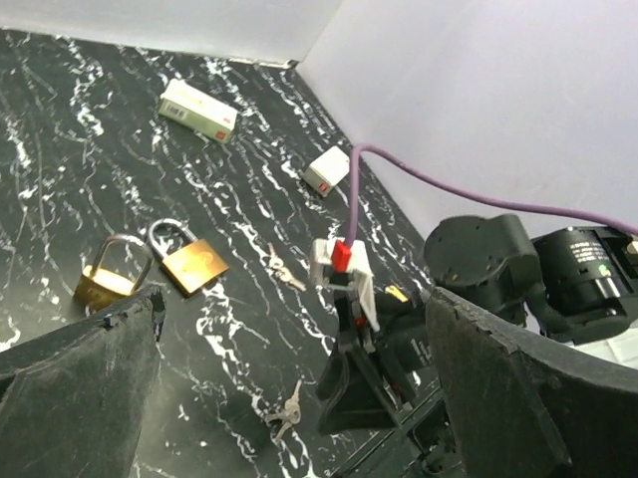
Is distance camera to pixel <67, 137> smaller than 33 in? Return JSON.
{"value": true}

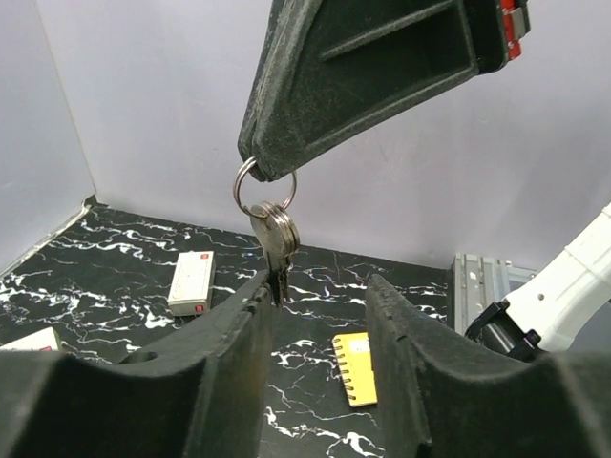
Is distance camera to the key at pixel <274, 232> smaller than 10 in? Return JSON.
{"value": true}

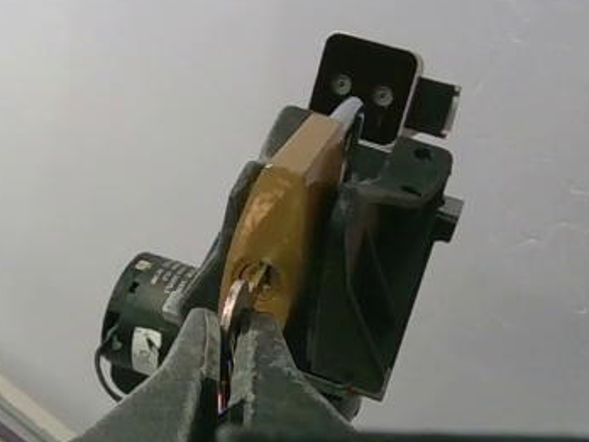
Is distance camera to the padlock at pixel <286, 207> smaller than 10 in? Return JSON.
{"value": true}

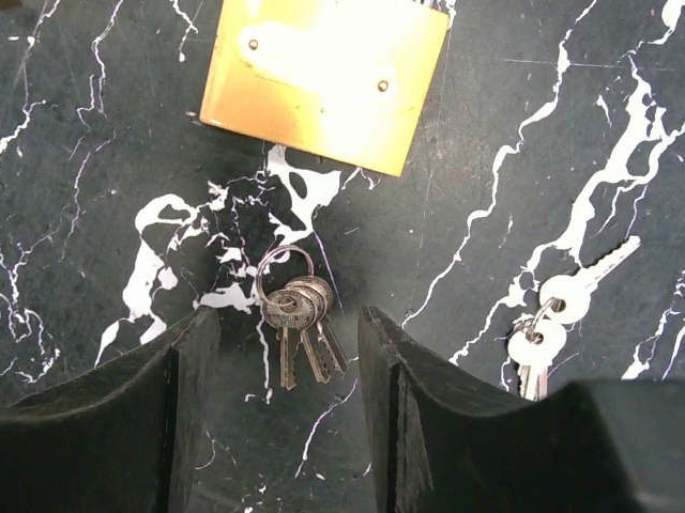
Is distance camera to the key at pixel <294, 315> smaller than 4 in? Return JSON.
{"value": false}

